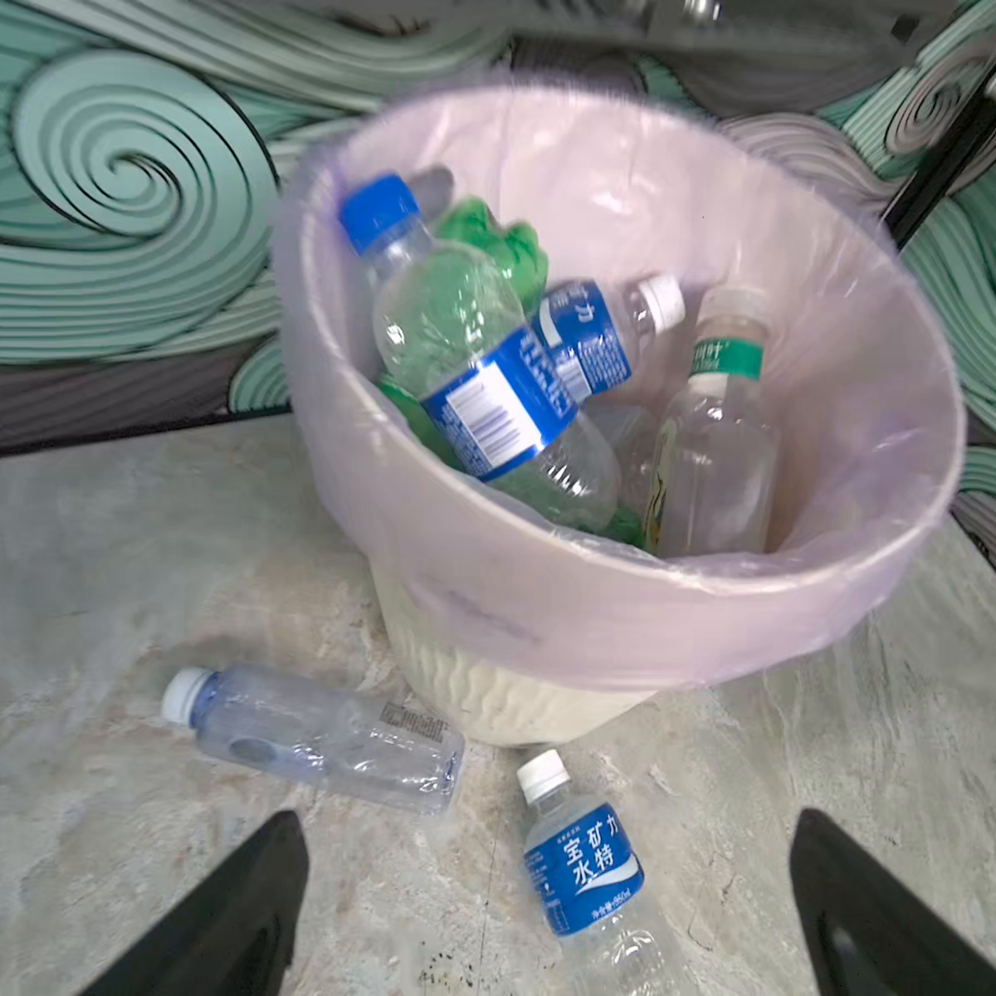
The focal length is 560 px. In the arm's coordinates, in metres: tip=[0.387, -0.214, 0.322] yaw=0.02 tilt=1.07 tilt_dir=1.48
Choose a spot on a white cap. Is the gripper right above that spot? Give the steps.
White cap: at (187, 682)
Spot straight below the gripper: (439, 895)
Offset right in the picture ≈ -0.167 m
Offset up in the picture ≈ 0.102 m
Picture right, in the arm's axes = (cos(yaw), sin(yaw)) = (cos(0.02), sin(0.02)) = (1.000, 0.020)
Picture up, in the arm's axes = (-sin(yaw), cos(yaw)) = (-0.020, 1.000)
Move = offset right × picture right + offset up × picture up = -0.167 × (1.000, 0.020) + 0.102 × (-0.020, 1.000) = (-0.169, 0.099) m
Target = tip + move = (0.387, -0.214) + (-0.169, 0.099) = (0.218, -0.115) m
Length of the move = √((-0.169)² + 0.099²) = 0.196 m
Lined up (within 0.02 m)? 0.196 ≥ 0.02, so no
